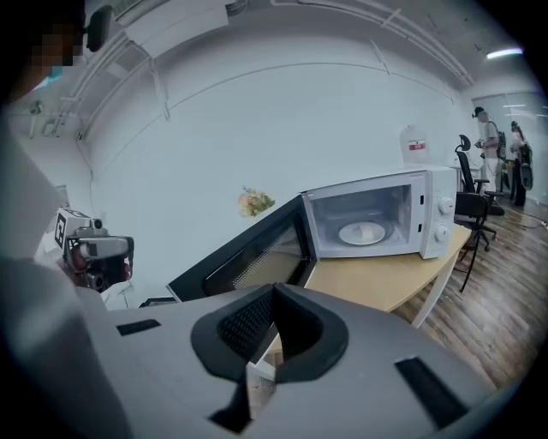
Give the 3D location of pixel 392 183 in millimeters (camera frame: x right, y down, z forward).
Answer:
(282, -89, 241)

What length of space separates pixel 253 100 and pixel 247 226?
118.8cm

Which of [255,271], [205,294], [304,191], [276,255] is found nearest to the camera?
[205,294]

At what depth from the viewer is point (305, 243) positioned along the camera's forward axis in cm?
36.6

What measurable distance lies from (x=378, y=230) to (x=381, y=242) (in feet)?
0.185

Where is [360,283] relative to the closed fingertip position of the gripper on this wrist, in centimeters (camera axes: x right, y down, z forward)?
(22.9, 11.0, 17.2)

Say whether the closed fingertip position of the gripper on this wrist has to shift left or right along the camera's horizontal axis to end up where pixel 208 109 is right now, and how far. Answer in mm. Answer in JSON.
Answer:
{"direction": "left", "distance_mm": 581}

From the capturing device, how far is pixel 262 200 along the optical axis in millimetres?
514

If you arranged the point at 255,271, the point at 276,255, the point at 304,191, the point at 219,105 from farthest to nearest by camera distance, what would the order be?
the point at 219,105 → the point at 304,191 → the point at 276,255 → the point at 255,271

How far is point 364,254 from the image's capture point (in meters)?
0.344

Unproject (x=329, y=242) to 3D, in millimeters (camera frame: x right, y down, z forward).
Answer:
(185, 75, 418)

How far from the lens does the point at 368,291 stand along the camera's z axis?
0.249 m

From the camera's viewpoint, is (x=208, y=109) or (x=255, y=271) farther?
(x=208, y=109)

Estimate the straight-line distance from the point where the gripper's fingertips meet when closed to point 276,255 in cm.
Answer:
16.2

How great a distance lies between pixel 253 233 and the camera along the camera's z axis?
201mm

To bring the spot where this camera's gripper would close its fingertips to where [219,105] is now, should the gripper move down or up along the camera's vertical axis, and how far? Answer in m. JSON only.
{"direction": "up", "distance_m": 1.050}

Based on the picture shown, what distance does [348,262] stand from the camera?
361mm

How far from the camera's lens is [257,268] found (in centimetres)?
21.7

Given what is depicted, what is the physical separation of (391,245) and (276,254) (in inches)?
13.18

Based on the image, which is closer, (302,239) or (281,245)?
(281,245)

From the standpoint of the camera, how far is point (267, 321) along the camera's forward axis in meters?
0.089

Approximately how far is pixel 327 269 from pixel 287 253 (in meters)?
0.163

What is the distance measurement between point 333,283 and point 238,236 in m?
0.290

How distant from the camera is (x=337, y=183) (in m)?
0.302

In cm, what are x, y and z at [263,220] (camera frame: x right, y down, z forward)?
(-2.0, 0.1, 22.2)

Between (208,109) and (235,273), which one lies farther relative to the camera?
(208,109)

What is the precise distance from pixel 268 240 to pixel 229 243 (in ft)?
0.289
